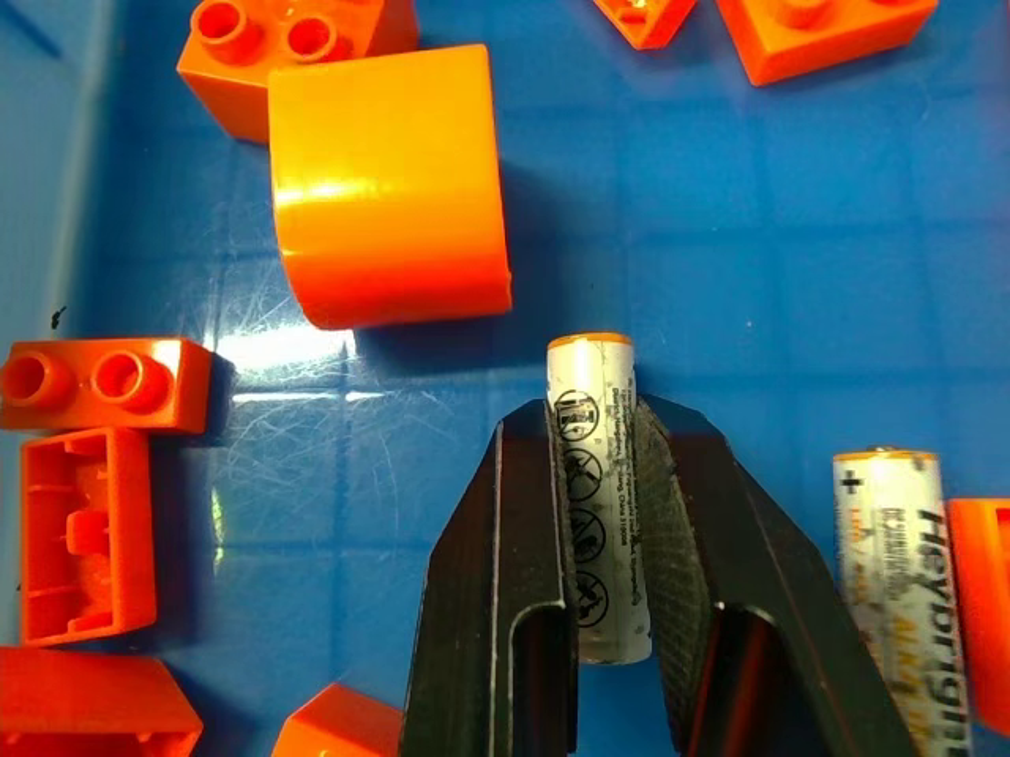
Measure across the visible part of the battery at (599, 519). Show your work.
Real span ~ 4.9 cm
Edge pixels: (588, 333), (609, 663)
Span in the image = sqrt((609 - 588)**2 + (663 - 333)**2) = 331 px
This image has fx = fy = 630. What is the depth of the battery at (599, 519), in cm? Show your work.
Distance from the camera = focal length * real span / span in the image = 630 * 4.9 / 331 = 9.3 cm
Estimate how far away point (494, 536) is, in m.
0.07
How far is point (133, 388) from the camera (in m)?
0.10
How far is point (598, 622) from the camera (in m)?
0.09
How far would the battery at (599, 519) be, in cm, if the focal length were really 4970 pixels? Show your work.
Distance from the camera = focal length * real span / span in the image = 4970 * 4.9 / 331 = 73.6 cm
